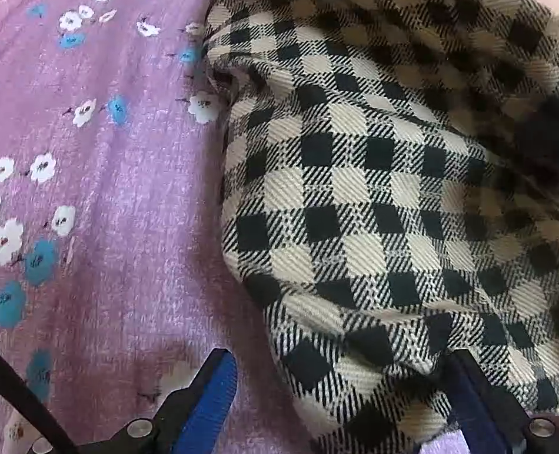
<question>Between the point at 363,344 and the black-and-cream checked garment at 403,196, which is further from where the shot was taken?</question>
<answer>The black-and-cream checked garment at 403,196 is the more distant one.</answer>
<question>Tell me the distance from the viewpoint to the purple sheet at 69,243.</question>
<answer>Maybe 15.4 centimeters.</answer>
<question>Please tell me the depth of the point at 299,110 as seen from the camera.</question>
<answer>Somewhere near 14.5 centimeters.</answer>
<question>Find the depth of the point at 37,241.</question>
<answer>It's about 15.2 centimeters away.</answer>
<question>In this picture, how far from the camera is the point at 468,406?</question>
<answer>7.7 centimeters from the camera.</answer>
<question>Need depth of the point at 170,118 from the camera.</question>
<answer>The point at 170,118 sits about 20.6 centimeters away.</answer>
<question>how far is it the point at 37,241 to the black-and-cream checked garment at 403,196</question>
<answer>Somewhere around 17.2 centimeters.</answer>
<question>How far does the camera sit from the point at 124,348?</question>
<answer>About 13.7 centimeters.</answer>
